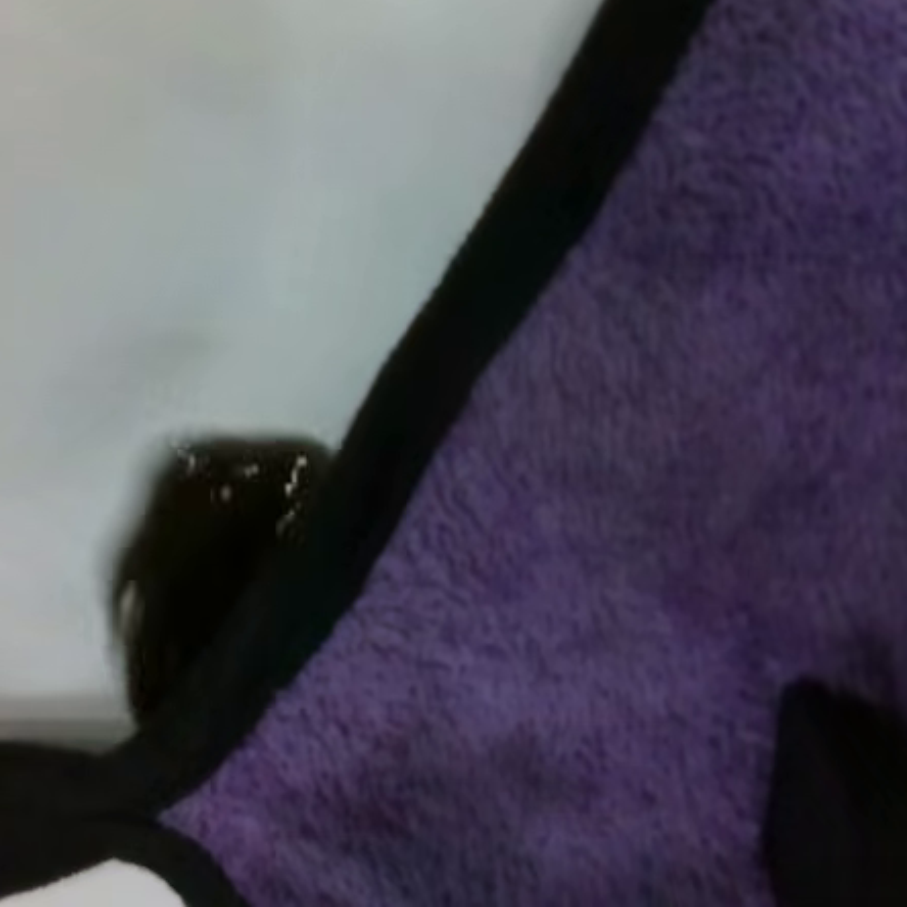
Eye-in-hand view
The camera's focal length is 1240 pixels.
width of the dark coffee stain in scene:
0.014 m.
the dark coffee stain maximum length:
0.032 m.
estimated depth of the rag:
0.135 m.
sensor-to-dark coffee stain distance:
0.135 m.
